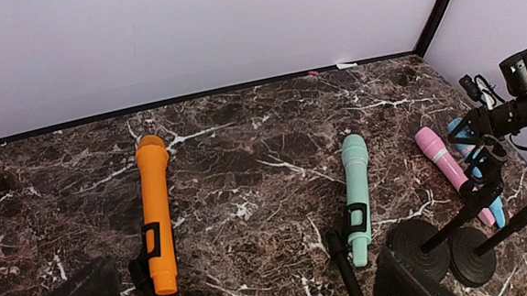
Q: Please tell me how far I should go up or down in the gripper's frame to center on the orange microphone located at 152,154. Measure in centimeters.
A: Down by 14.3 cm.
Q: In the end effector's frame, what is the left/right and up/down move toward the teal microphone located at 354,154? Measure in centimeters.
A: Right by 17.6 cm and down by 17.0 cm.
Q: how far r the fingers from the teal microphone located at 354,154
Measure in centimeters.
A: 42.1 cm.
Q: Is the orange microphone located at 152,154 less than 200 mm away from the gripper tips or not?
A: No.
